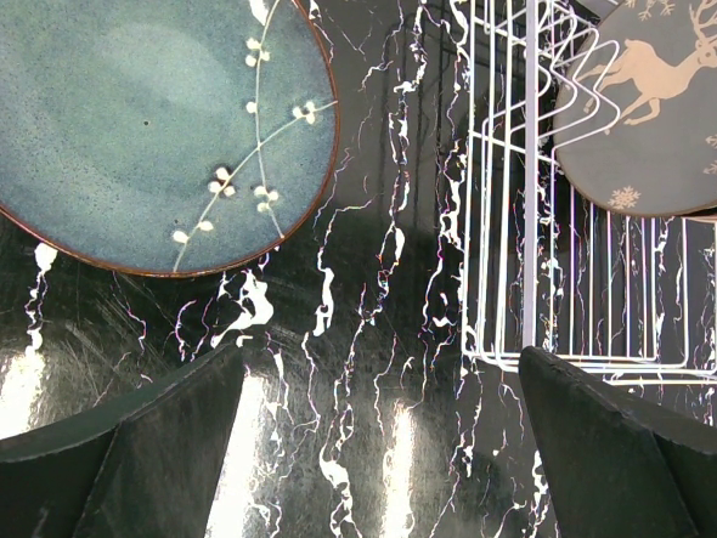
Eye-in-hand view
In this wrist-cam shot, is the deer plate at x=681, y=109 on the left or the right side of the fingers?
A) right B) left
Answer: A)
Side of the rack at x=535, y=243 with respect to the end effector: left or right?
A) left B) right
Answer: B)
Question for the scene: gripper goes 40 cm ahead in its facing direction — is the deer plate at x=681, y=109 still beyond it?
A) No B) Yes
Answer: A)
Along the tool's pointing axis, how far past the tip is the rack at x=535, y=243?
A) 30.4 cm B) 15.1 cm
Answer: B)
